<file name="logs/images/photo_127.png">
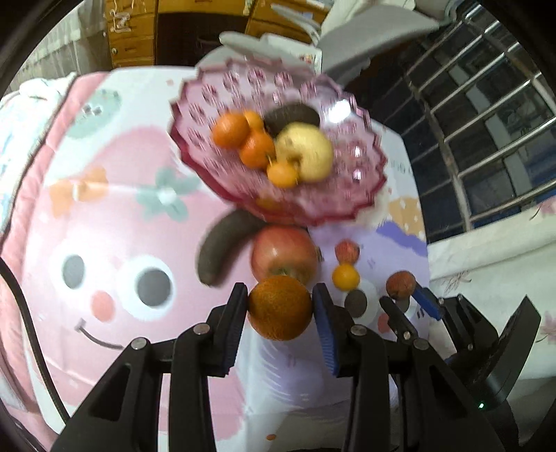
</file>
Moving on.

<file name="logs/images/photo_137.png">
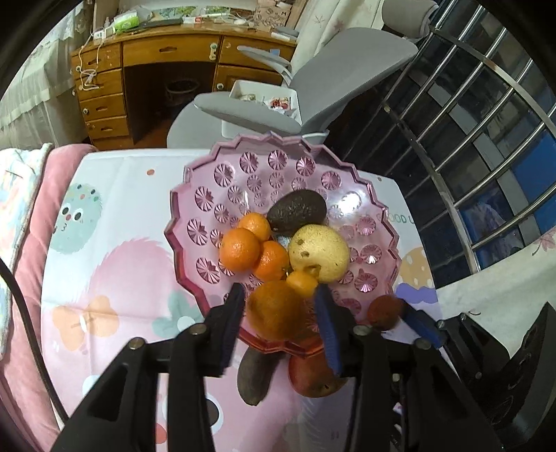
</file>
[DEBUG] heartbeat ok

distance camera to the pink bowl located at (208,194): 0.236 meters.
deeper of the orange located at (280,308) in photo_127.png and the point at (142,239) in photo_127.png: The point at (142,239) in photo_127.png.
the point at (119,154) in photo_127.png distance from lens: 0.210 meters.
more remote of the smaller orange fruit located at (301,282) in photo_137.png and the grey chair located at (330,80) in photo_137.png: The grey chair.
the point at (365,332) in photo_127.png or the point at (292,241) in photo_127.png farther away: The point at (292,241) in photo_127.png.
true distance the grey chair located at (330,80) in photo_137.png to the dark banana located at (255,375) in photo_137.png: 0.656 meters.
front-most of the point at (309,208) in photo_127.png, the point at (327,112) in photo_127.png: The point at (309,208) in photo_127.png.
